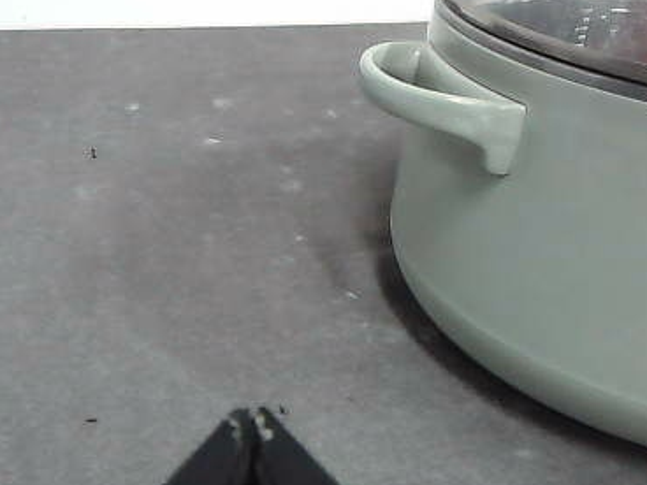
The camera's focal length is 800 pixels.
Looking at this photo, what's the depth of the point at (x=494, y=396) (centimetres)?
Maybe 32.3 centimetres.

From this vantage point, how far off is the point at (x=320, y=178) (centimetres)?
Maybe 48.3 centimetres.

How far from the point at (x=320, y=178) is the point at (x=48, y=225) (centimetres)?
Just about 16.3 centimetres.

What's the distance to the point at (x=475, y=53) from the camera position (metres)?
The camera is 0.284 metres from the point at (x=475, y=53).

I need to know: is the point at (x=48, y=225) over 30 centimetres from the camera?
yes

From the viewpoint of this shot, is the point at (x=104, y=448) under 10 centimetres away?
no

